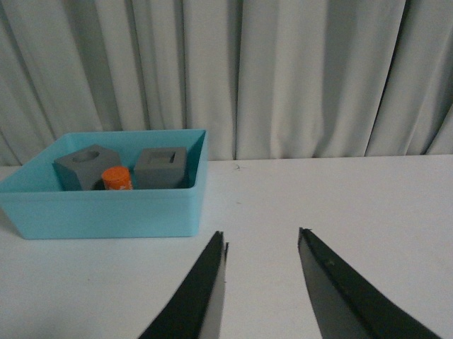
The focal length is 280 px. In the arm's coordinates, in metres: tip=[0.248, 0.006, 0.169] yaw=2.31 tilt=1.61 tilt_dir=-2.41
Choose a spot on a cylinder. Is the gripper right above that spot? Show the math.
Cylinder: pixel (117, 179)
Where the gripper would land: below the image
Offset right in the image: about -0.201 m
Offset up in the image: about 0.345 m
Image right, in the arm's axes = (cos(yaw), sin(yaw)) = (cos(2.31), sin(2.31)) = (-0.674, 0.739)
Image up, in the arm's axes = (-sin(yaw), cos(yaw)) = (-0.739, -0.674)
Move = offset right * image right + offset up * image up = -0.201 * (-0.674, 0.739) + 0.345 * (-0.739, -0.674) = (-0.119, -0.381) m
Target = tip + move = (0.248, 0.006) + (-0.119, -0.381) = (0.129, -0.375) m
Length of the move = sqrt((-0.119)^2 + (-0.381)^2) = 0.399 m
Lined up (within 0.02 m)? 0.399 >= 0.02, so no
